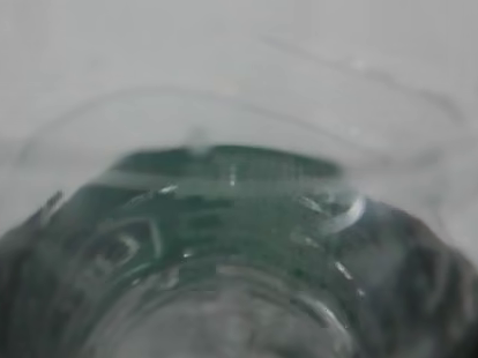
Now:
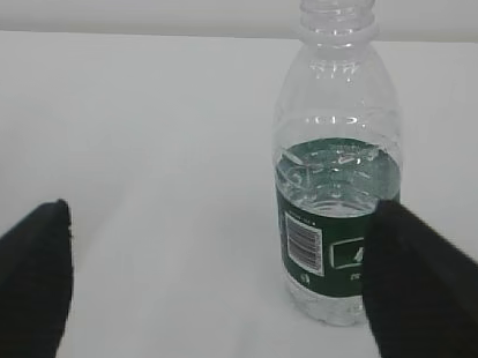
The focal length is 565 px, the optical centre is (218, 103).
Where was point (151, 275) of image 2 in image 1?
out of view
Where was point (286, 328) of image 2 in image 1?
out of view
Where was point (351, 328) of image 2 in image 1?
out of view
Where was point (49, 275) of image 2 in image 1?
on the gripper
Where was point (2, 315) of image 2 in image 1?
on the gripper
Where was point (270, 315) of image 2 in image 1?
out of view
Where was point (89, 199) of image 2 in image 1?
out of view
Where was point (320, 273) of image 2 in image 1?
out of view
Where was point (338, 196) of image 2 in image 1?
out of view
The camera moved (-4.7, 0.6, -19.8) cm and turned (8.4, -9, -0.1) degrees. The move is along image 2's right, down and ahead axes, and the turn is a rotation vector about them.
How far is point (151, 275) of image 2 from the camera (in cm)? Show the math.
Match in image 1: out of view, so can't triangulate
Depth: about 33.2 cm
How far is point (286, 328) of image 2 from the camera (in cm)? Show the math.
Match in image 1: out of view, so can't triangulate
Depth: about 29.3 cm
